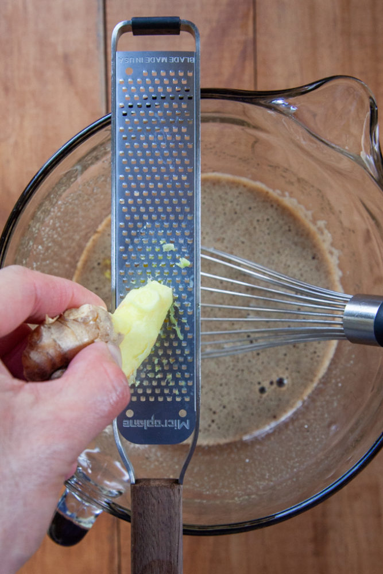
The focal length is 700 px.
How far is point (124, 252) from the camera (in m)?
0.331
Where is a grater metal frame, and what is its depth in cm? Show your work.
Position in the image: (170, 266)
Edge pixels: (159, 18), (180, 476)
Span in pixels = √((180 - 159)² + (476 - 18)²) = 458 px
True span ≈ 21.7 cm
Depth = focal length × true span / span in pixels = 700 × 21.7 / 458 = 33.2 cm
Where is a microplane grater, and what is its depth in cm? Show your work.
Position in the image: (160, 225)
Edge pixels: (149, 18), (166, 443)
Span in pixels = √((166 - 149)² + (443 - 18)²) = 425 px
True span ≈ 20.2 cm
Depth = focal length × true span / span in pixels = 700 × 20.2 / 425 = 33.3 cm
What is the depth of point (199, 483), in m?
0.399
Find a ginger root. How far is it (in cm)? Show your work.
Position in the image: (99, 328)
Edge pixels: (22, 360), (171, 302)
Span in pixels = √((171 - 22)² + (360 - 302)²) = 160 px
True span ≈ 6.7 cm
Depth = focal length × true span / span in pixels = 700 × 6.7 / 160 = 29.3 cm
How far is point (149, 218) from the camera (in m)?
0.332
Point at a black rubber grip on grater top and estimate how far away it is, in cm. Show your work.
Position in the image: (155, 26)
Edge pixels: (131, 26), (180, 24)
Span in pixels = √((180 - 131)² + (26 - 24)²) = 49 px
True span ≈ 2.3 cm
Depth = focal length × true span / span in pixels = 700 × 2.3 / 49 = 32.9 cm
